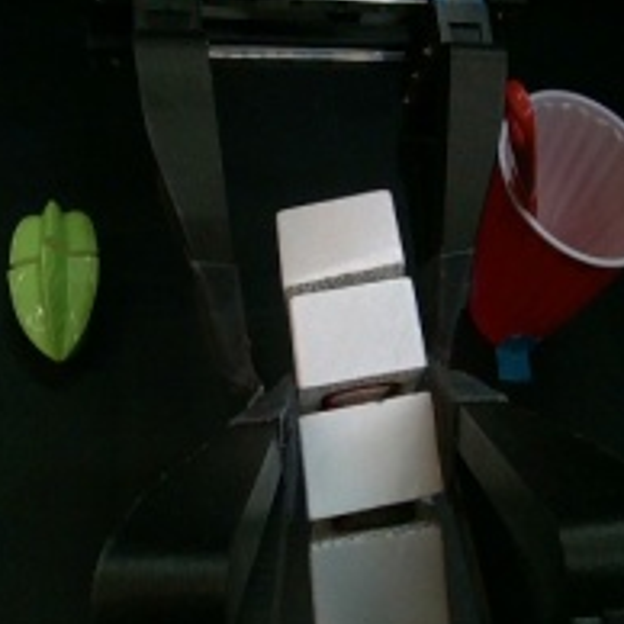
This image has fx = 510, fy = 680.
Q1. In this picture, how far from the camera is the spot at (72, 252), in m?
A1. 0.339 meters

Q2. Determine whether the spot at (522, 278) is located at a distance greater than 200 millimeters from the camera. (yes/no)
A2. yes

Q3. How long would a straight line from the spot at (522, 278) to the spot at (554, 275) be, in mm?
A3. 18 millimeters

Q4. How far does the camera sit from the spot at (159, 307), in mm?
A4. 355 millimeters

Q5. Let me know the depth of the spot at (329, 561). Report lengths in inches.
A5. 4.8 inches

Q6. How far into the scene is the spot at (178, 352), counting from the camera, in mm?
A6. 342 millimeters

